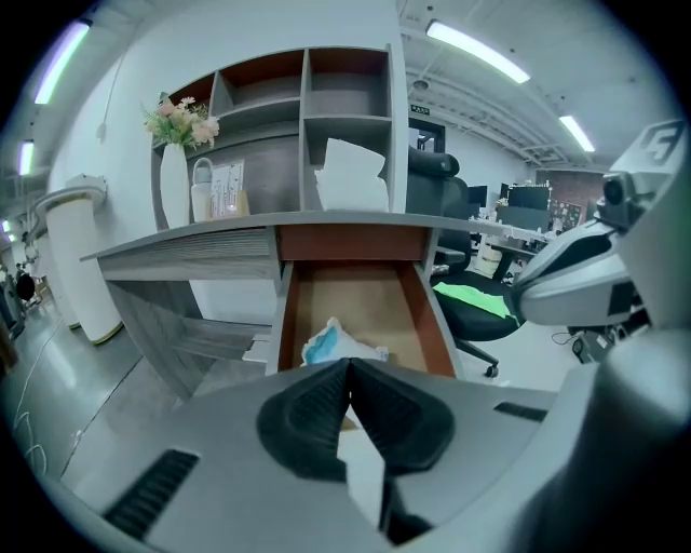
What distance is there between pixel 231,300 and the open wooden desk drawer at 355,291? I need it in cm. Answer in a sentence. The real-world distance between pixel 231,300 and the open wooden desk drawer at 355,291 is approximately 60.9 cm.
Order pixel 276,284 and pixel 209,301 by distance to the camera: which is closest? Answer in a sentence. Looking at pixel 276,284 and pixel 209,301, the camera sits closer to pixel 276,284.
The open wooden desk drawer at 355,291 — depth? I need it in cm. Answer in a sentence. Along the camera's viewing axis, the open wooden desk drawer at 355,291 is 26.2 cm out.
the depth at pixel 484,295? I need it in cm. Answer in a sentence. From the lens, pixel 484,295 is about 50.9 cm away.
How far back from the lens is pixel 232,229? I need it in cm. Answer in a sentence. The z-distance from the camera to pixel 232,229 is 18.3 cm.
Which one is more in the foreground, pixel 436,193 or pixel 262,158? Answer in a sentence. In this photo, of pixel 436,193 and pixel 262,158, the one closer to the camera is pixel 262,158.
Find the depth of pixel 231,300. I need it in cm. Answer in a sentence. From the lens, pixel 231,300 is about 60.2 cm away.
Please give distance of pixel 484,295 from pixel 232,229. I need it in cm. Tell me briefly. Straight-line distance, pixel 484,295 to pixel 232,229: 75.8 cm.
